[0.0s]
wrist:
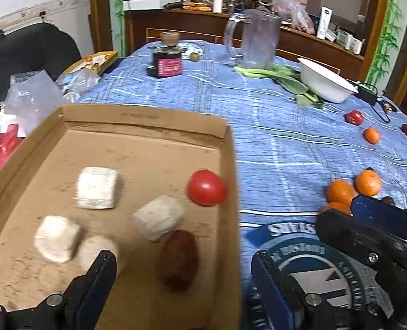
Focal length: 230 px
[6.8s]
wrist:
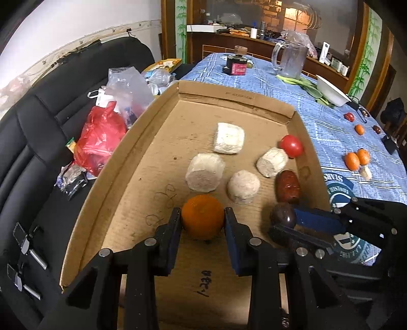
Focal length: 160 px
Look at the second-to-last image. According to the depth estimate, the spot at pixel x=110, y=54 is 106.4 centimeters from the camera.
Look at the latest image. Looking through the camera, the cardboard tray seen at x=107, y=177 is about 11.5 centimeters away.
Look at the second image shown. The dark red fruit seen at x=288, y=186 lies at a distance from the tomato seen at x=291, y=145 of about 6.8 centimeters.
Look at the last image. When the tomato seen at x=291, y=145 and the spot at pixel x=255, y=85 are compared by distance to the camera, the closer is the tomato seen at x=291, y=145.
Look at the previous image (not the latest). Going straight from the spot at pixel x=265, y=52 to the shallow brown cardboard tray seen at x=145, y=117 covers 34.3 centimeters.
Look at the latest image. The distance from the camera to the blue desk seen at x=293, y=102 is 28.5 centimeters.
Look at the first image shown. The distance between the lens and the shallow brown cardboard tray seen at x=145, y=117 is 24.1 centimeters.
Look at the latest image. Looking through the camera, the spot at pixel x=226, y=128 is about 15.9 centimeters away.
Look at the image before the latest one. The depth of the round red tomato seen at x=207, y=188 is 18.5 centimeters.
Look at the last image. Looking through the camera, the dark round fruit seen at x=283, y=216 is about 10.6 centimeters away.
